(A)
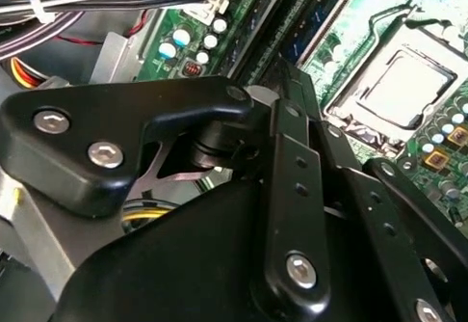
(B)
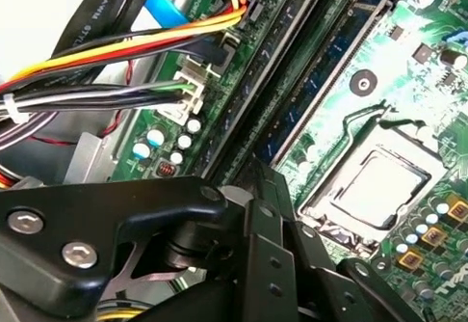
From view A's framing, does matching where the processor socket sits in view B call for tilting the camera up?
yes
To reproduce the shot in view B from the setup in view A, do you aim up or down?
up
